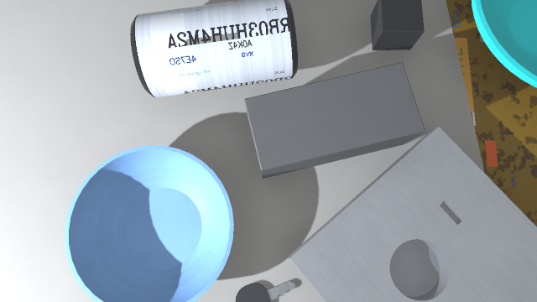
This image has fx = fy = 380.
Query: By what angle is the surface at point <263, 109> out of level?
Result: 0°
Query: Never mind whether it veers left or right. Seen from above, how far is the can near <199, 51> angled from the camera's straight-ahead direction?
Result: 84°
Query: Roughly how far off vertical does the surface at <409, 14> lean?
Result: 90°
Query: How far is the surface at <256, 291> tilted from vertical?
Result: 90°
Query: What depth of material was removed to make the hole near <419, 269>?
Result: 0.017 m
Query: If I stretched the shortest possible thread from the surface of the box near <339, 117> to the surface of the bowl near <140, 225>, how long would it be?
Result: 0.030 m
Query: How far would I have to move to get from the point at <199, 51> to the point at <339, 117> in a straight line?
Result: 0.114 m
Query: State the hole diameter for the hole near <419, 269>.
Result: 0.044 m
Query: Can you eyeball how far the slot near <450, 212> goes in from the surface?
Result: 0.004 m
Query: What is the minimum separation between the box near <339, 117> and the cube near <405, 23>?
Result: 0.033 m
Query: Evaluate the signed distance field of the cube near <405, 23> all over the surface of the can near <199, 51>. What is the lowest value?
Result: 0.074 m
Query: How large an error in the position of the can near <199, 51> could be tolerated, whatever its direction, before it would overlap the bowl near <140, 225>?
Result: 0.041 m
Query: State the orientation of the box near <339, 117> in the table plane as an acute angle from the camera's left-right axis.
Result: 14°
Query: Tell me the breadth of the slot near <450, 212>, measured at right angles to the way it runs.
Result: 0.005 m
